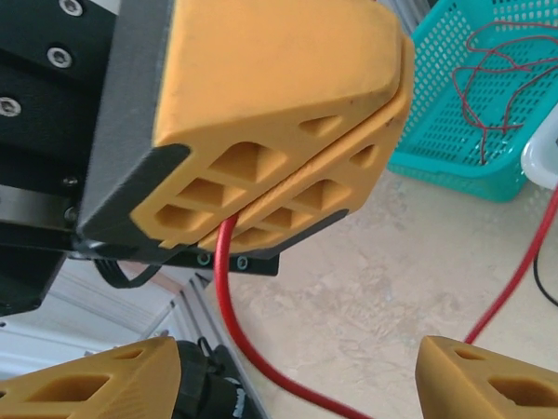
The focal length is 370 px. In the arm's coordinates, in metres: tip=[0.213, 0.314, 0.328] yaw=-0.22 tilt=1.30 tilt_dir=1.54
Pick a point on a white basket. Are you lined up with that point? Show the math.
White basket: at (551, 146)
Spot straight below the gripper: below the image
Gap right in the image ≈ 0.127 m
Gap up in the image ≈ 0.234 m
Image right, in the arm's axes = (cos(yaw), sin(yaw)) = (cos(-0.22), sin(-0.22)) = (0.976, -0.218)
Image up, in the arm's axes = (-sin(yaw), cos(yaw)) = (0.218, 0.976)
Move = gap right * image right + gap up * image up = 0.127 * (0.976, -0.218) + 0.234 * (0.218, 0.976) = (0.175, 0.201) m
Goal = tip + move = (0.213, 0.314) + (0.175, 0.201) = (0.388, 0.515) m
Length of the move = sqrt(0.175^2 + 0.201^2) = 0.267 m
Lined up (within 0.02 m)? 0.267 >= 0.02, so no
